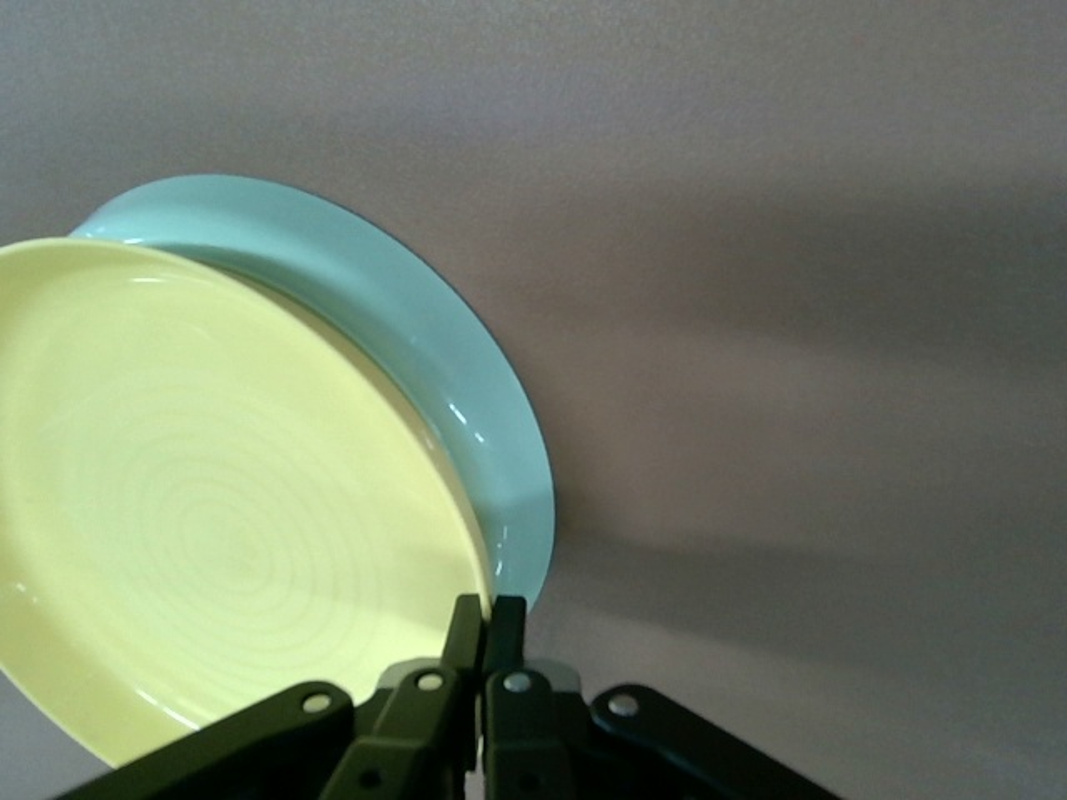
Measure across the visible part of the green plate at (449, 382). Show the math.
Physical span ≈ 13.7 cm
Edge pixels: (165, 179), (556, 509)
Span in the image = √((556 - 165)² + (509 - 179)²) = 512 px
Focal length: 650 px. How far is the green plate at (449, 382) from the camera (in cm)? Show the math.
Depth = focal length × physical span / span in the image = 650 × 13.7 / 512 = 17.4 cm
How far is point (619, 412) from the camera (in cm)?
16.2
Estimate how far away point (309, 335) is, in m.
0.155
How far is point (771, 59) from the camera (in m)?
0.125
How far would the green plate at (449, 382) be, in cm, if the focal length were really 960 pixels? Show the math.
Depth = focal length × physical span / span in the image = 960 × 13.7 / 512 = 25.7 cm
